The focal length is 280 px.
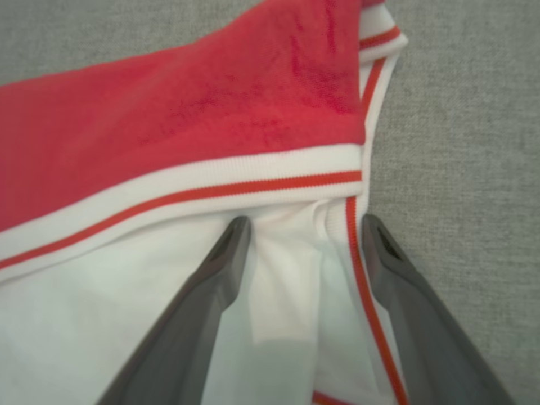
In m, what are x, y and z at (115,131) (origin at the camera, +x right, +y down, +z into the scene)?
(-0.055, -0.026, 0.103)

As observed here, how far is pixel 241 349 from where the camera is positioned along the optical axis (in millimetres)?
97

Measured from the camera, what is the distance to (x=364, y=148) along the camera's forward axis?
0.308ft

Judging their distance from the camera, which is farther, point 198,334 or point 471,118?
point 471,118

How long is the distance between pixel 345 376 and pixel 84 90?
146mm

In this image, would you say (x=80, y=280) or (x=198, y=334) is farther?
(x=80, y=280)

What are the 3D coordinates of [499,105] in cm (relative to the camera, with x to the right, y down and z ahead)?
(8.0, -3.4, 8.9)

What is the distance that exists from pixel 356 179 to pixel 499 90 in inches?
2.42

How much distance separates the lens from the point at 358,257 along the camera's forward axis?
9.2 cm

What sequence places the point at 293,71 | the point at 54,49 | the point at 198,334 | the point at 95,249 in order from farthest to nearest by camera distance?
1. the point at 54,49
2. the point at 95,249
3. the point at 293,71
4. the point at 198,334

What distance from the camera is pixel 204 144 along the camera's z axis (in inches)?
3.73

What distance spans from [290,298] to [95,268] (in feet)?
0.244

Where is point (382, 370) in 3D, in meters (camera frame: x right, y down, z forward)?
(0.038, 0.057, 0.089)

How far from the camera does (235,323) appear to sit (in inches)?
3.87

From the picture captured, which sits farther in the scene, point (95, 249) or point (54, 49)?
point (54, 49)

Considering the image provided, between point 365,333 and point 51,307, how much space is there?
118 mm

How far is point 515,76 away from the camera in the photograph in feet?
0.291

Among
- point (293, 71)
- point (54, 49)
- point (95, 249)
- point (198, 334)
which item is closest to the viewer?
point (198, 334)

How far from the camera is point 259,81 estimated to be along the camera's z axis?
0.296 ft

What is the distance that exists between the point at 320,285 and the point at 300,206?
0.028 metres

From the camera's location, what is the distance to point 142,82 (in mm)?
108

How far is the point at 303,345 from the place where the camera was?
9.1cm

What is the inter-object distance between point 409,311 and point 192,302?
0.054m
